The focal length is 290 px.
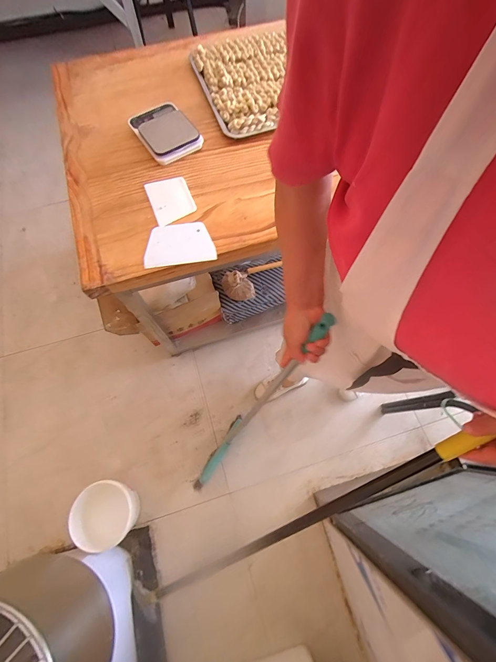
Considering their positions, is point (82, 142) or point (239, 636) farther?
point (239, 636)

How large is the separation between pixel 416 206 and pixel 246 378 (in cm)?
111.0

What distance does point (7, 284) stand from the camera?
1204 millimetres

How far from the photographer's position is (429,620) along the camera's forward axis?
1.365 feet

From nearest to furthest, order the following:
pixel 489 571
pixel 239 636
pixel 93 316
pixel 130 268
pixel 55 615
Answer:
pixel 489 571, pixel 130 268, pixel 55 615, pixel 239 636, pixel 93 316

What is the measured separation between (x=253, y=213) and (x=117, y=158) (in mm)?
364

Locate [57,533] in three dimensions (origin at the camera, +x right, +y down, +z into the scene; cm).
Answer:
(-64.9, 68.8, 99.4)

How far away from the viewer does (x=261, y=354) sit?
127.2 cm

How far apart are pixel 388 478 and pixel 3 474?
50.80 inches

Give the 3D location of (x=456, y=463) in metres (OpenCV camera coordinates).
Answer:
(0.677, 0.429, 0.950)

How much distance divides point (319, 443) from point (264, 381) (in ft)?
1.059

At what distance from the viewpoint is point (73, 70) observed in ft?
2.275

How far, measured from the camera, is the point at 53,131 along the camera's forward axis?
3.743ft

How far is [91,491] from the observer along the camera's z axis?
3.128 feet

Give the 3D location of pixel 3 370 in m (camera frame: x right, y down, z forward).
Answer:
(-0.954, 0.155, 1.141)

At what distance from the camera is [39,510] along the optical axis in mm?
1019

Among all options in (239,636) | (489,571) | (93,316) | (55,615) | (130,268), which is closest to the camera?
(489,571)

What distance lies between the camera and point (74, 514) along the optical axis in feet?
2.944

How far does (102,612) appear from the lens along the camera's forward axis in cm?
79.3

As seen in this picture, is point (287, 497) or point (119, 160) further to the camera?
point (287, 497)

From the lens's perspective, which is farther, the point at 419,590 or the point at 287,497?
the point at 287,497

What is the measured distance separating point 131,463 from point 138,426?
134 millimetres

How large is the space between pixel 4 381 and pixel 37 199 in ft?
2.648
